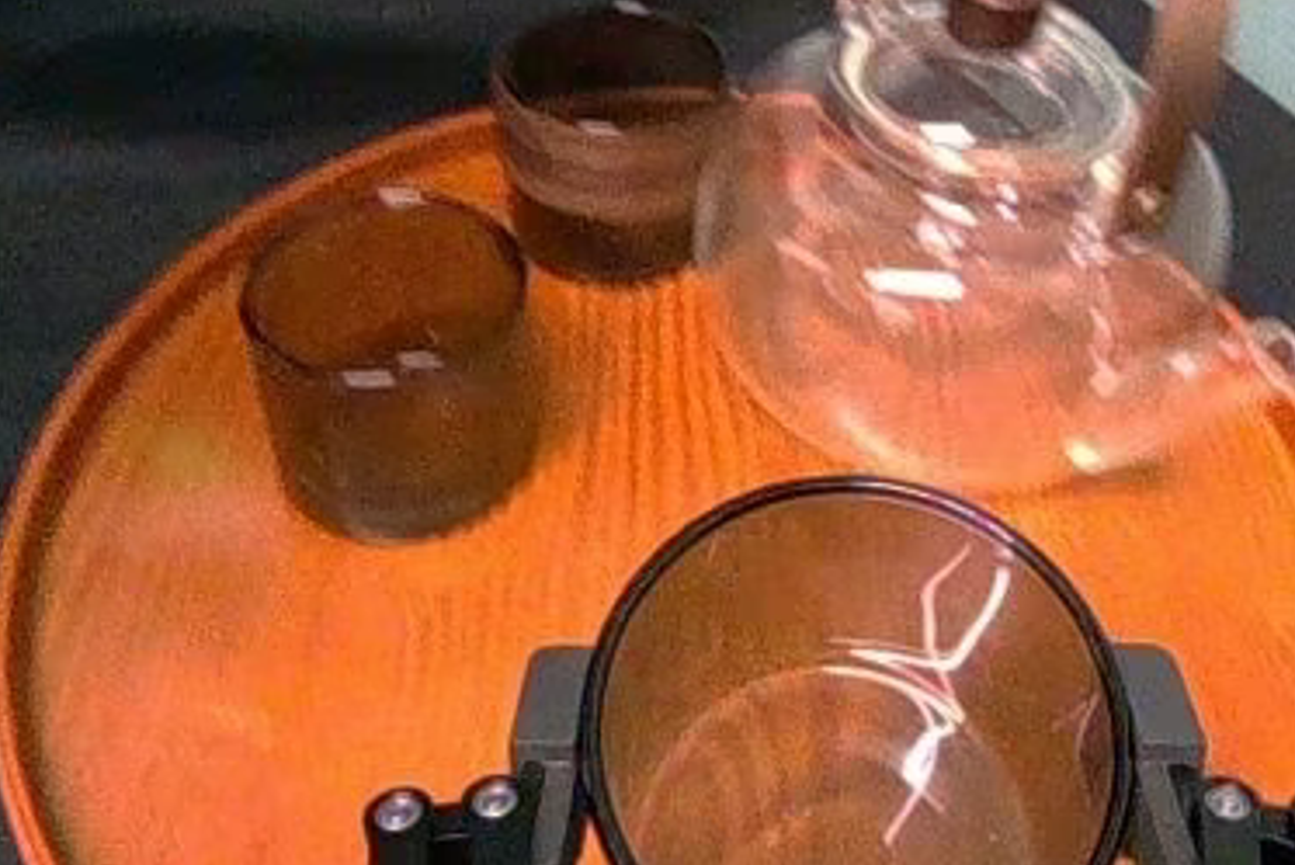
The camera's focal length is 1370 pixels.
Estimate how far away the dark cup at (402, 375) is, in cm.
34.1
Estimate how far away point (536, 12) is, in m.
0.531
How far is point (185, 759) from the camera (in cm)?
28.6
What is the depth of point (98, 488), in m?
0.335
